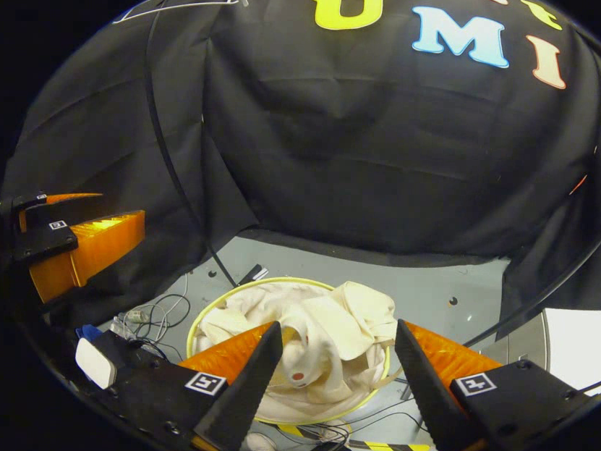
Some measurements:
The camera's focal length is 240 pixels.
**what's the real distance the point at (239,140) to the point at (176,157)
Give it in cm. Digits only.**
26.7

**How far does the camera sit from the point at (239,140) (cm)? Digits only.**
85.9

**So how far away from us is the point at (408,251) in this picture (cm)? Digits only.**
100.2

**how far away is the point at (181,102) from the camera in this shot
Give it in cm. Digits only.**
70.4

